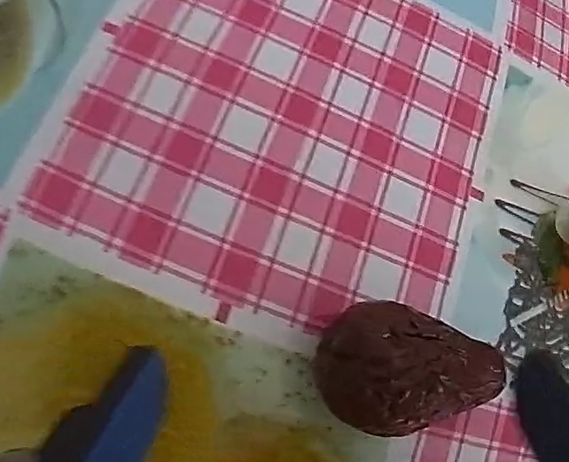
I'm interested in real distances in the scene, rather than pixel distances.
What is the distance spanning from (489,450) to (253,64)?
13.8 cm

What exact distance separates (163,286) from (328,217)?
0.163 ft

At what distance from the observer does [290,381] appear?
138 mm

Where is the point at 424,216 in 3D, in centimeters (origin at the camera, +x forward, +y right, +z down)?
(16.2, 4.3, -0.4)

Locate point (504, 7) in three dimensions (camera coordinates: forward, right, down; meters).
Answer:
(0.192, 0.087, -0.090)

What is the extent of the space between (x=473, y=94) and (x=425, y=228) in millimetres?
55

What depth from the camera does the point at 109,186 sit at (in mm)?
139

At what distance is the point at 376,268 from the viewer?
0.503 feet

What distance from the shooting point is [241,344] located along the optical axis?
0.138 m

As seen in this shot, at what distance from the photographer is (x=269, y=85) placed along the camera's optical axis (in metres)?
0.159

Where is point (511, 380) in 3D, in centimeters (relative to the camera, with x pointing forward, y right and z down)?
(15.5, 7.0, 4.7)

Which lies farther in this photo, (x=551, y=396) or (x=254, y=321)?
(x=254, y=321)

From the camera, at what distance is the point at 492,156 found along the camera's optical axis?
0.174 metres

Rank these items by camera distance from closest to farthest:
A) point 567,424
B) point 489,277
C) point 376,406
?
point 567,424 → point 376,406 → point 489,277

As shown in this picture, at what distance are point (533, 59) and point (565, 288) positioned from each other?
90 millimetres

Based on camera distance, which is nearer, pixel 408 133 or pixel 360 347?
pixel 360 347

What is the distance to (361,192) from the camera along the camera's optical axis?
15.8cm

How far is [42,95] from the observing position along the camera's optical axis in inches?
5.51

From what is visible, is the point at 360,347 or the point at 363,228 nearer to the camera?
the point at 360,347

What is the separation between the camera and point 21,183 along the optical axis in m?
0.132

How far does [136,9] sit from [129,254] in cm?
7.6

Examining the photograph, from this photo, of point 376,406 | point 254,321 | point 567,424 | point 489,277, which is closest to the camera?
point 567,424

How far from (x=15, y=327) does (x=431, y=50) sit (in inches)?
6.14
